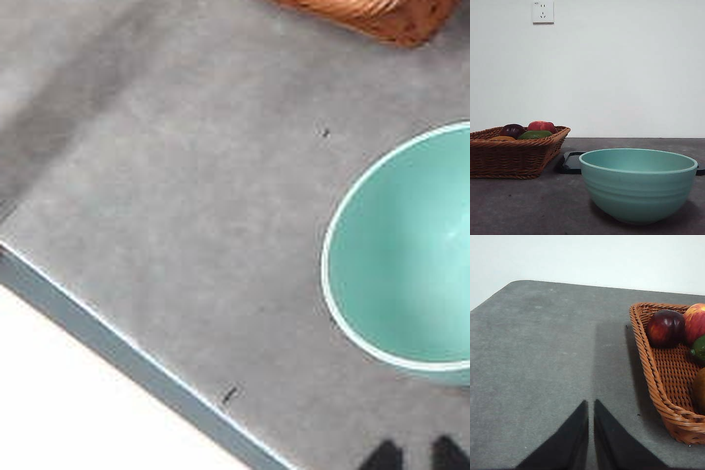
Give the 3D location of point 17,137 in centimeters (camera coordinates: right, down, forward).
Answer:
(-13.8, -6.3, 64.3)

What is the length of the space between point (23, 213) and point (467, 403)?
1.042 feet

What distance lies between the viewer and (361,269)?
393 mm

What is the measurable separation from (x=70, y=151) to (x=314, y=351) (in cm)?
24.3

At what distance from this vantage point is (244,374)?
0.449 metres

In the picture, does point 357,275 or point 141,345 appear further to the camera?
point 141,345

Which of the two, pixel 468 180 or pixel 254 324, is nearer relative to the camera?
pixel 468 180

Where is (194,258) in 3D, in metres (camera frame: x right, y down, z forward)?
(-0.021, 0.013, 0.508)

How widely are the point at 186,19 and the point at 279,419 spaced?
0.310 m

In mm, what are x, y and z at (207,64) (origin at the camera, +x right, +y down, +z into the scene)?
(-17, -106, 596)

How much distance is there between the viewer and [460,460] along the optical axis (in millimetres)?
111

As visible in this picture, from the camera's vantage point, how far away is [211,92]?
579 millimetres

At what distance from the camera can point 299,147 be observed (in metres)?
0.517

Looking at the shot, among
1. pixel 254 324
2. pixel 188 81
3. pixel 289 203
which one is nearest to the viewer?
pixel 254 324

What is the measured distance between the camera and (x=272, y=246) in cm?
48.7

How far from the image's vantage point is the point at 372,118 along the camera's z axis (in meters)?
0.503

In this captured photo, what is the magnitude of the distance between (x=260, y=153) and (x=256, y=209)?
39mm

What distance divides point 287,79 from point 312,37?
33 mm

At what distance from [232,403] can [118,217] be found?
0.512 ft

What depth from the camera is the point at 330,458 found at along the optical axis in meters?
0.402

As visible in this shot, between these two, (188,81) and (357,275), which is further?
(188,81)

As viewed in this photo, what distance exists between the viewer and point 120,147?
23.21 inches

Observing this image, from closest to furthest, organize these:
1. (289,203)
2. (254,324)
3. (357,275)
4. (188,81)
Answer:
(357,275) → (254,324) → (289,203) → (188,81)
